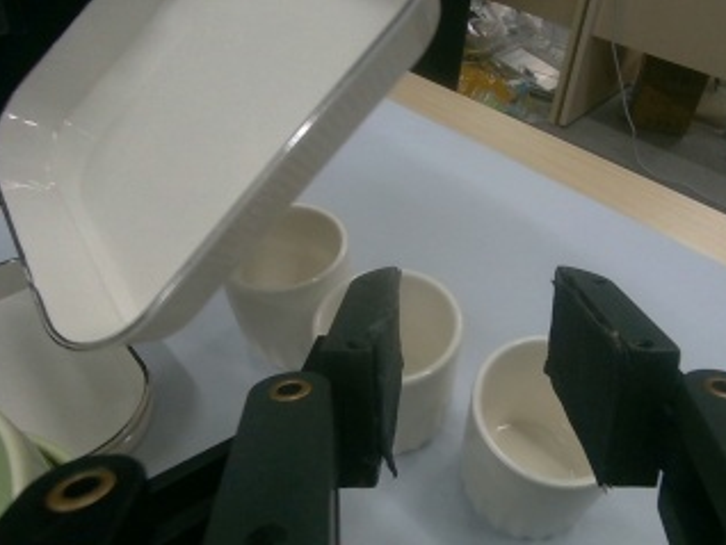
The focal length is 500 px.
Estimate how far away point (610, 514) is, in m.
0.22
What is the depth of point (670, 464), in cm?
7.1
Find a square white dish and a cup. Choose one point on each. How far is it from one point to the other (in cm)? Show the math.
Square white dish: pixel (117, 128), depth: about 22.7 cm
Cup: pixel (295, 265), depth: about 26.9 cm
Offset in the image plane: about 9.5 cm
Depth offset = 26.9 - 22.7 = 4.2 cm
Straight-line distance = sqrt(offset in the image plane^2 + depth offset^2) = sqrt(9.5^2 + 4.2^2) = 10.4 cm
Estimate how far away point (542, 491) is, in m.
0.17
